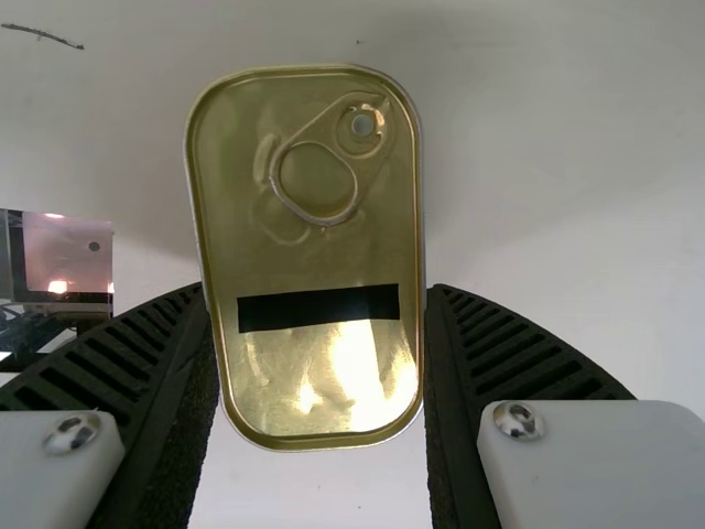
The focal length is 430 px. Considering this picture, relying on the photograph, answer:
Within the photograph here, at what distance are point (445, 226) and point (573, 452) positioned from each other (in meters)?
0.10

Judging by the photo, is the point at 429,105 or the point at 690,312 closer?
the point at 429,105

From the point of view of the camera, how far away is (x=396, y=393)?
0.386 ft

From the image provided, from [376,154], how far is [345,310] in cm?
4.1

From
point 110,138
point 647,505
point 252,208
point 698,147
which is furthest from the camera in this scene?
point 698,147

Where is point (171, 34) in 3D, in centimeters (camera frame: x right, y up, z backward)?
(-5.4, 6.6, -12.7)

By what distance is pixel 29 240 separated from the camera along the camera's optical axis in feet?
0.45

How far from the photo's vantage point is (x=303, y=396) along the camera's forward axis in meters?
0.12

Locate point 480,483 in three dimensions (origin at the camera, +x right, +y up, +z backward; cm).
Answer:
(2.0, -3.4, -6.5)

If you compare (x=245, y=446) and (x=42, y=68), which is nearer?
(x=42, y=68)

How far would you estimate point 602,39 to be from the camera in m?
0.14

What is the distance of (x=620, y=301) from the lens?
16.9 centimetres

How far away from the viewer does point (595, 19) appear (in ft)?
0.46

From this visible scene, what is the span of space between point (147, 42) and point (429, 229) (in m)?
0.11

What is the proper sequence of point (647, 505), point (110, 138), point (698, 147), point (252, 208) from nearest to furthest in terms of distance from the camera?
point (647, 505)
point (252, 208)
point (110, 138)
point (698, 147)

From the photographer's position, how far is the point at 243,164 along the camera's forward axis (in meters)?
0.11

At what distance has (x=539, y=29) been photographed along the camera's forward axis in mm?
139

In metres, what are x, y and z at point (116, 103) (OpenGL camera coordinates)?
(-0.072, 0.047, -0.130)

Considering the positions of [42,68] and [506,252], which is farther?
[506,252]

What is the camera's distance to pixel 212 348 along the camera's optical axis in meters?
0.11

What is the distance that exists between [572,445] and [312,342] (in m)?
0.07

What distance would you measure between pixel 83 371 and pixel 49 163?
8.2 cm

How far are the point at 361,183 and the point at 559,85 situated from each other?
0.09 metres
